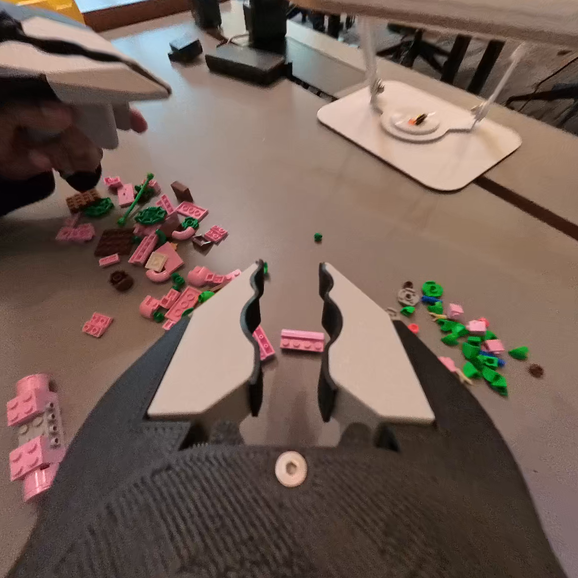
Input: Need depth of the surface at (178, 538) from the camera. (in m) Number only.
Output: 0.042
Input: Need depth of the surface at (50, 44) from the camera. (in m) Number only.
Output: 0.171
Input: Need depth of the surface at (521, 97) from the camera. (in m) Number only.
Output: 1.501
